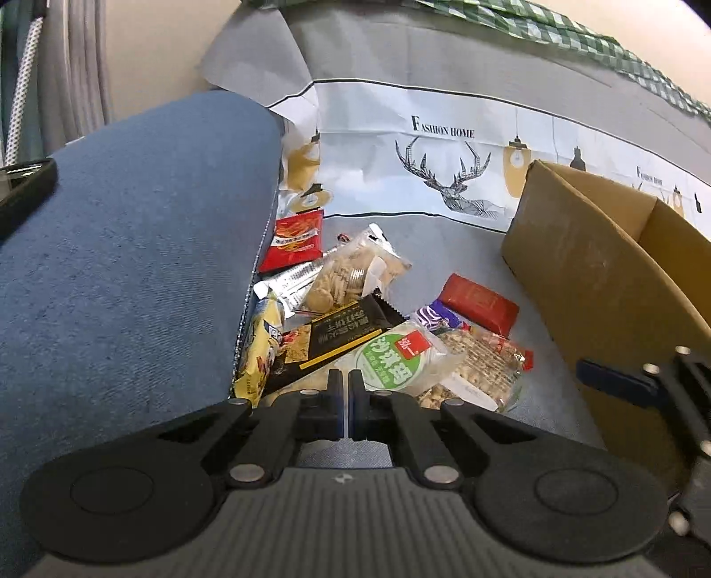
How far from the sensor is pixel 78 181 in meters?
0.104

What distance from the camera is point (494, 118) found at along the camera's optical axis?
493 millimetres

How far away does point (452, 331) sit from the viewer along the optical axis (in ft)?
0.779

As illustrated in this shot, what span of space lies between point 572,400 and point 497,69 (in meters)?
0.565

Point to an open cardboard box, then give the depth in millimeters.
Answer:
[591, 285], 218 millimeters

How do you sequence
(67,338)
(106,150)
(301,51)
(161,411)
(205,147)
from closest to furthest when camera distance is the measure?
(67,338) → (161,411) → (106,150) → (205,147) → (301,51)

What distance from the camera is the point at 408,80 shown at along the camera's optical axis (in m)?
0.463

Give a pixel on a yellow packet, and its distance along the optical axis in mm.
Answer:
[262, 347], 196 mm

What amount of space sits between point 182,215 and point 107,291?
65mm

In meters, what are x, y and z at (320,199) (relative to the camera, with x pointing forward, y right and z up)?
(0.438, -0.034, 0.136)

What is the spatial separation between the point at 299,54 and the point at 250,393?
1.564 ft

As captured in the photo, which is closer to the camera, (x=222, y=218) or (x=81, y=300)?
(x=81, y=300)

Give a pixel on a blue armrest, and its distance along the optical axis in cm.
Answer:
(133, 267), 10.3 cm

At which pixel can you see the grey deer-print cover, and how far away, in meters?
(445, 249), 0.364 meters

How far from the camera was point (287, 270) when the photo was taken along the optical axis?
29.3 cm

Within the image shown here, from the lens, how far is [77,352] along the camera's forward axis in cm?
7.0

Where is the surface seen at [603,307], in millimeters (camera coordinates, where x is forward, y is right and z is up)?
(204, 204, -7)

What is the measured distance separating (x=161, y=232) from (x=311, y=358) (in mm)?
127

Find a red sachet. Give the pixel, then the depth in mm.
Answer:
[296,240], 351 mm

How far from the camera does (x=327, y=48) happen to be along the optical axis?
0.418 meters

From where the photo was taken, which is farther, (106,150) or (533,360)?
(533,360)

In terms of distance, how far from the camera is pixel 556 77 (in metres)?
0.452

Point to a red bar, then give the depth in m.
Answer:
(480,298), 0.299 m
